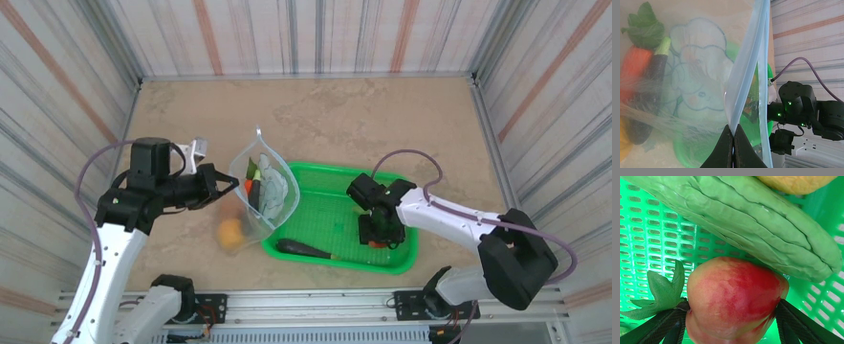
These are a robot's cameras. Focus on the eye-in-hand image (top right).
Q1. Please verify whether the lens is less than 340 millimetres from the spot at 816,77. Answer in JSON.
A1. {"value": false}

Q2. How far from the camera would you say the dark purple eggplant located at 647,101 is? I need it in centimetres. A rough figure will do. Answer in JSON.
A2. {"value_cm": 19}

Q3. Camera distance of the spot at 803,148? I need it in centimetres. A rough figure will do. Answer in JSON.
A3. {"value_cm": 46}

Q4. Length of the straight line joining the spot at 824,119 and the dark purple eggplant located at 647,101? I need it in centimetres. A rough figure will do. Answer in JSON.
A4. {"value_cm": 36}

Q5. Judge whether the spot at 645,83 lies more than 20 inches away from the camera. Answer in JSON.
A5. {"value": false}

